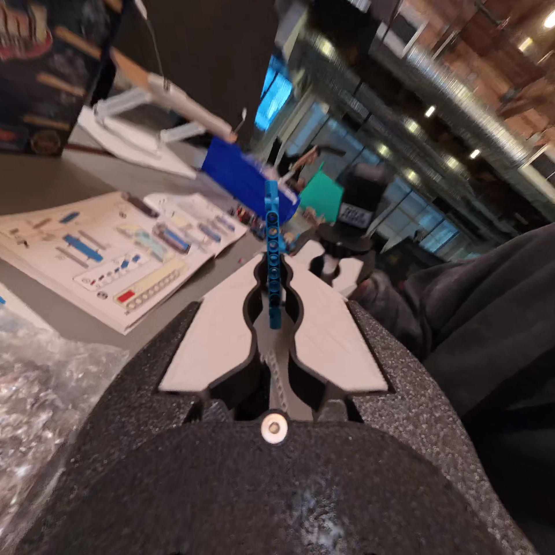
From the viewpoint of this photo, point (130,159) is 40.6 cm away.
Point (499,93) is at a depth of 318.7 cm.
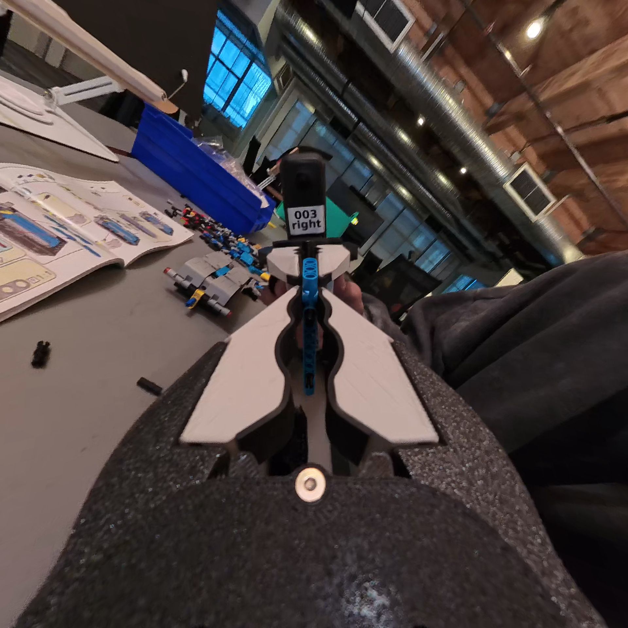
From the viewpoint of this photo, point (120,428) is 15.1 cm away.
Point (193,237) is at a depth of 43.9 cm.
